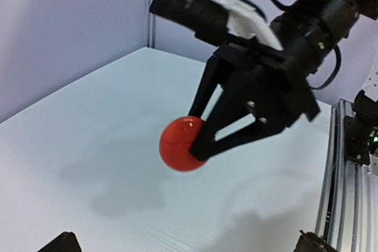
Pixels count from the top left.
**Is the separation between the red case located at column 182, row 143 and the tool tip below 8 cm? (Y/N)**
N

